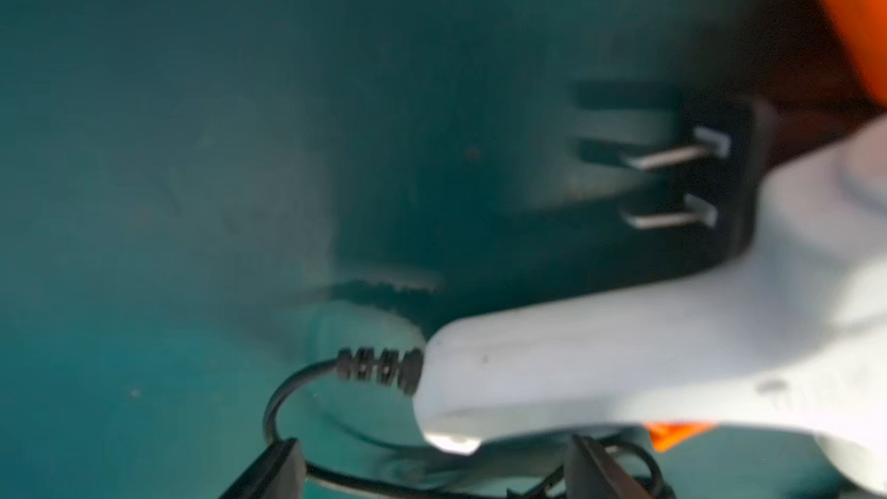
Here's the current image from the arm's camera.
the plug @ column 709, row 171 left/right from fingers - right 52 millimetres
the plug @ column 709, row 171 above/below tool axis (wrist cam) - up 68 millimetres
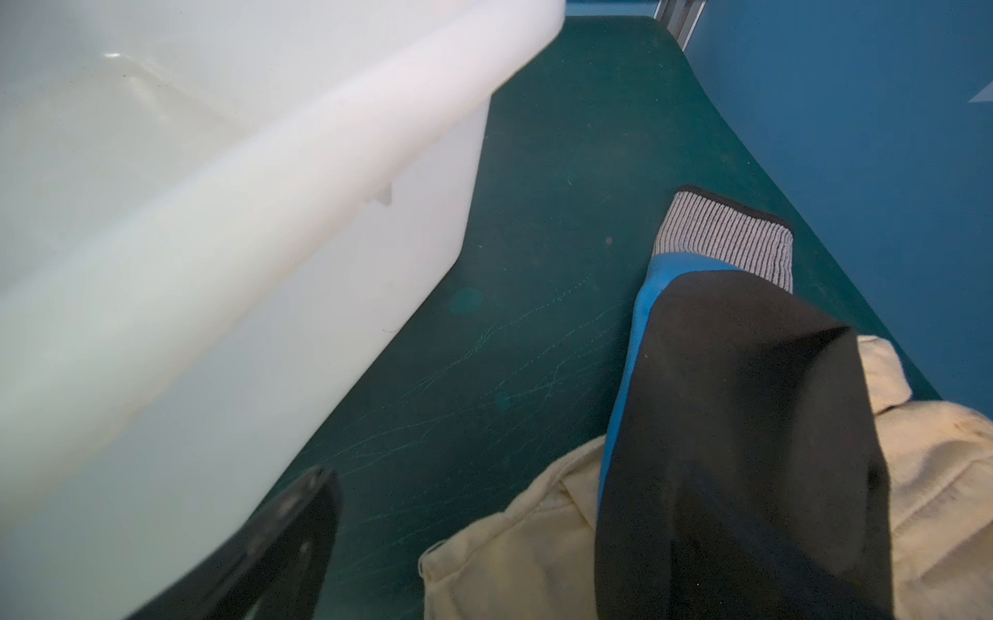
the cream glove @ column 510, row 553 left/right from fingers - right 4 millimetres
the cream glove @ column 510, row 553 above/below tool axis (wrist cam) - down 53 millimetres
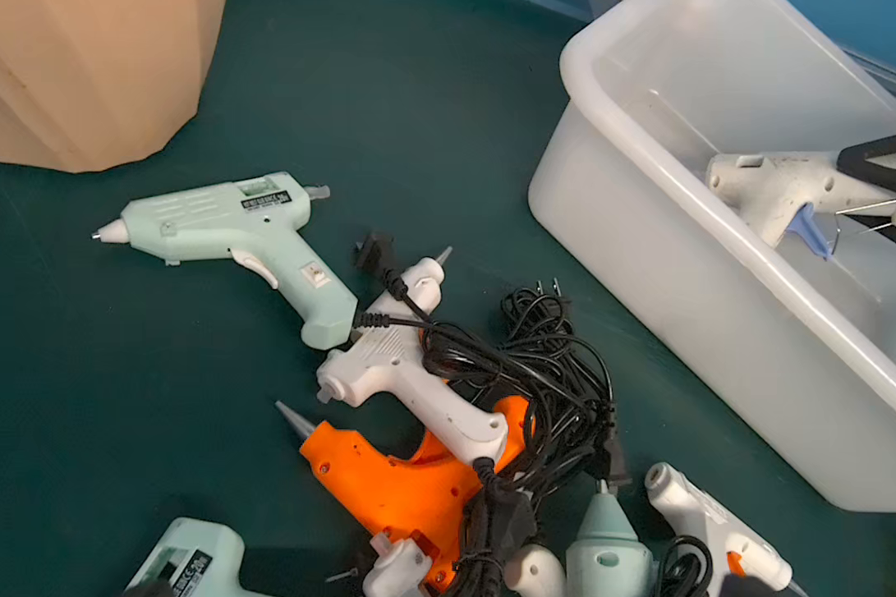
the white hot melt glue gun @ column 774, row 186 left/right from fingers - right 234 millimetres
